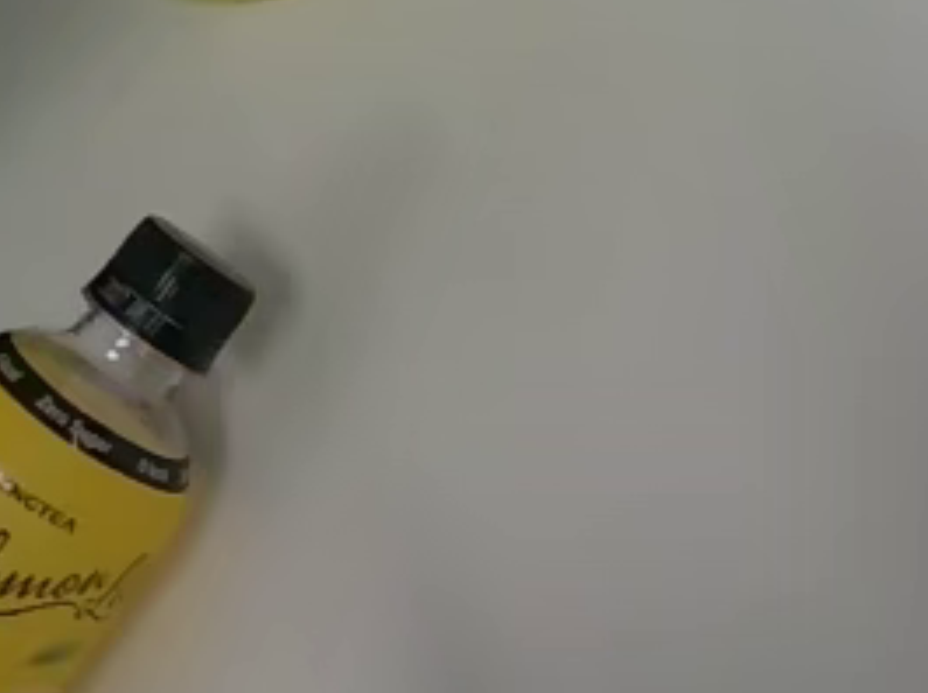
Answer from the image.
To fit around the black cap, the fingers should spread twenty-nine millimetres.
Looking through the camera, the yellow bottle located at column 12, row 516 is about two hundred seventy-one millimetres away.
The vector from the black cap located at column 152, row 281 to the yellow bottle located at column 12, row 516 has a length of fifty-six millimetres.
